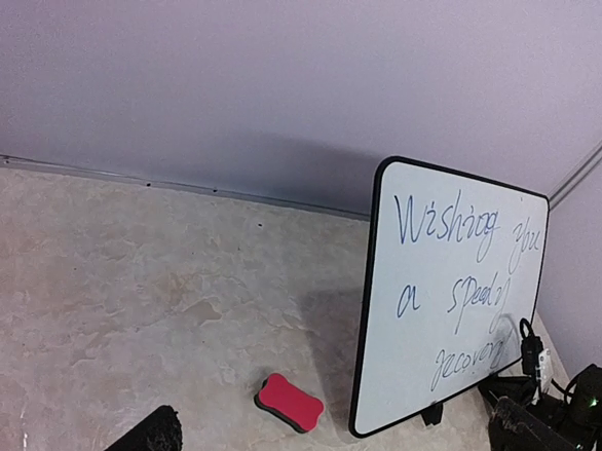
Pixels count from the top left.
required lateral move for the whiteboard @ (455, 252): Right.
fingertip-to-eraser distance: 28.3 centimetres.
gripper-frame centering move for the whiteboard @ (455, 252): 14.5 centimetres right, 9.5 centimetres down.
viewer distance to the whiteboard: 40.2 centimetres.
